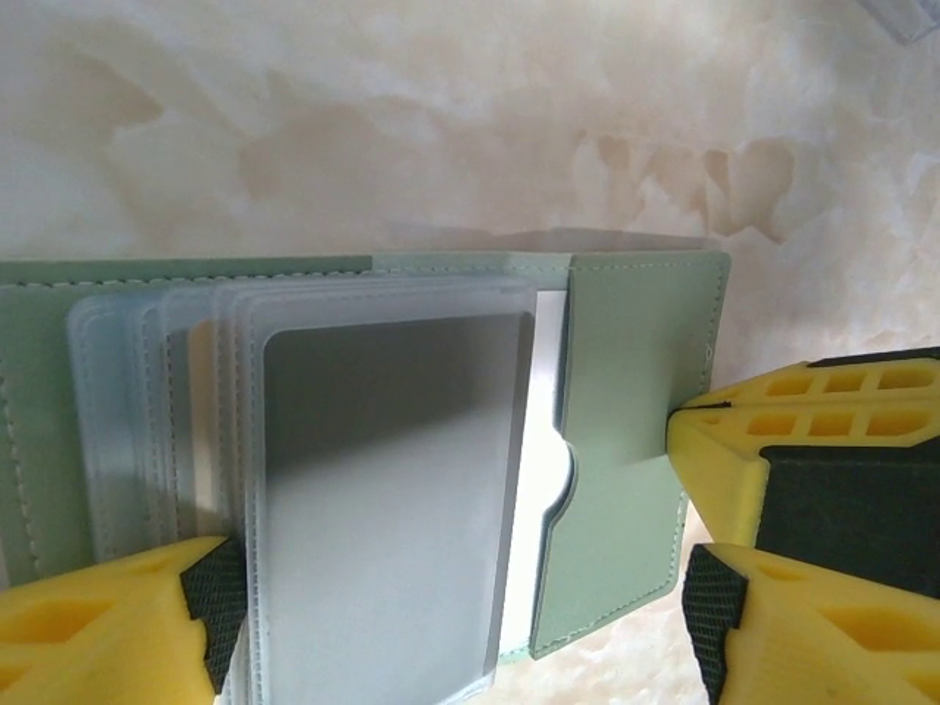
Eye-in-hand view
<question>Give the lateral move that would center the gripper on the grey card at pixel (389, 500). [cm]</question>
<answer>1.3 centimetres left or so.</answer>
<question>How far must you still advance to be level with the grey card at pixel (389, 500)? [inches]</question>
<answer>Estimated 0.4 inches.</answer>
